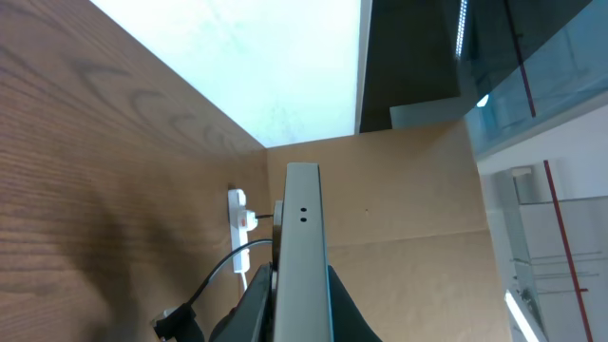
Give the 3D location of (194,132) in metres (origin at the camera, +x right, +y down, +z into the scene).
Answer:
(-0.237, -0.082, 0.651)

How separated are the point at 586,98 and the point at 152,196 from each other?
2.418 m

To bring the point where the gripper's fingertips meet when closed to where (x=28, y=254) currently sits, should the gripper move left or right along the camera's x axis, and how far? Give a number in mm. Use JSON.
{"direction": "left", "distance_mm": 255}

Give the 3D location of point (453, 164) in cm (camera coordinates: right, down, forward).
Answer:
(53.5, -2.4, 112.0)

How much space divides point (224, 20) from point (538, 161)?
125.22 inches

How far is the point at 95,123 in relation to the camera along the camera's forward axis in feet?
1.247

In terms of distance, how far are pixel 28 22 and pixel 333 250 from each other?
101.9 cm

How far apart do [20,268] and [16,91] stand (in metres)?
0.164

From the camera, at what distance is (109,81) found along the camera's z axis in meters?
0.414

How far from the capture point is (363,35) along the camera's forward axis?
558 millimetres

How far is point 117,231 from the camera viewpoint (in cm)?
39.6

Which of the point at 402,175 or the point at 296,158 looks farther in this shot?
the point at 296,158

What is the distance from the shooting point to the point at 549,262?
9.495ft

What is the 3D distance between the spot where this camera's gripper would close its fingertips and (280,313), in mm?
29

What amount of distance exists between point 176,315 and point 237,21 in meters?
0.414

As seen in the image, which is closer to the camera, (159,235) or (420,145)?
(159,235)

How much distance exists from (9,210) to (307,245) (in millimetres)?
322

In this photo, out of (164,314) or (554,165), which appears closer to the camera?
(164,314)

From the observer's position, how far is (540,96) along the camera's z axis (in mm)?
2480

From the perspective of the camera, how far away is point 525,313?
2.923m

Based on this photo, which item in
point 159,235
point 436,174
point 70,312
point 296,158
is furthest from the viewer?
point 296,158

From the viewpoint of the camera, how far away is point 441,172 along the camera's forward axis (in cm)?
112.3

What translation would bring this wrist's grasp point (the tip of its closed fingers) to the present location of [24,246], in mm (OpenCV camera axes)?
(-256, 35, 184)

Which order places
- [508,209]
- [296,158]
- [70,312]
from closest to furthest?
[70,312] → [296,158] → [508,209]

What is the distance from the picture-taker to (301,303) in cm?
6.9

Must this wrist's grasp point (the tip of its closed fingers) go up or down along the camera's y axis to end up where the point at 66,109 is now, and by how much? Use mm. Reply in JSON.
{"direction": "up", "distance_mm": 103}

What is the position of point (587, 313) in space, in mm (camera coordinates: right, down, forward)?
(2541, 1280, 2770)
